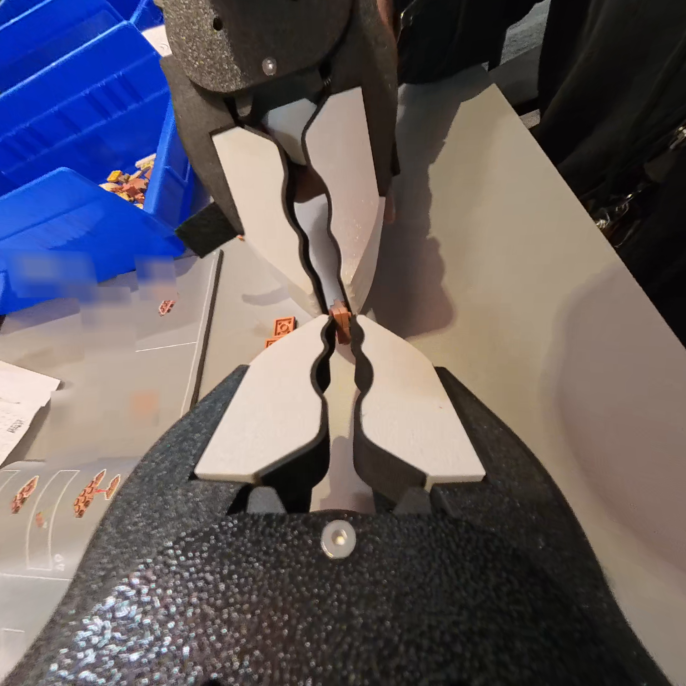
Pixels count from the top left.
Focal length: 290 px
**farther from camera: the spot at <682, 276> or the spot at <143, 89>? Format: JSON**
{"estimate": "spot at <143, 89>"}

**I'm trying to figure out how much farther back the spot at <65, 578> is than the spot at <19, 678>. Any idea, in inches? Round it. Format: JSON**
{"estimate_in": 5}

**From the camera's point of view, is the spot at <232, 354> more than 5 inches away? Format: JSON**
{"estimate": true}

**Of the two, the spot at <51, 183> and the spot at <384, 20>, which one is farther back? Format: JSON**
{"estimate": "spot at <51, 183>"}

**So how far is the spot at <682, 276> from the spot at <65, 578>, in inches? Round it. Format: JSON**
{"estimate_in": 14}

